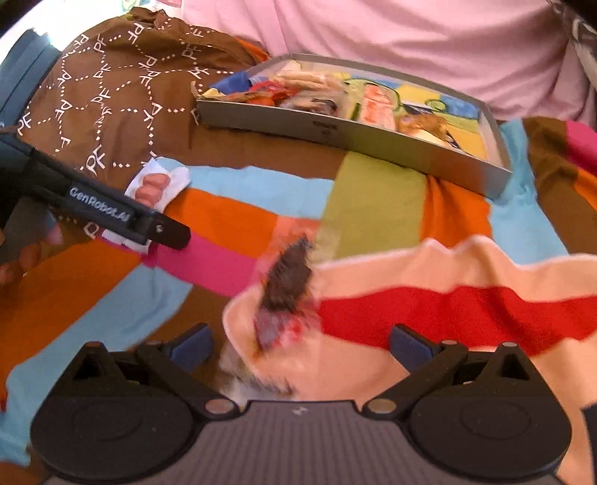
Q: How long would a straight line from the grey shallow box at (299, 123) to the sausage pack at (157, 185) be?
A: About 14 cm
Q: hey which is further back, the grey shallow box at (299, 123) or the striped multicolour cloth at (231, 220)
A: The grey shallow box
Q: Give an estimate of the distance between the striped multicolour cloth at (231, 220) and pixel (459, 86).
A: About 42 cm
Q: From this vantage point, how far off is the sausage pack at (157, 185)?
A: About 21 cm
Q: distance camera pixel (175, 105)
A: About 28 cm
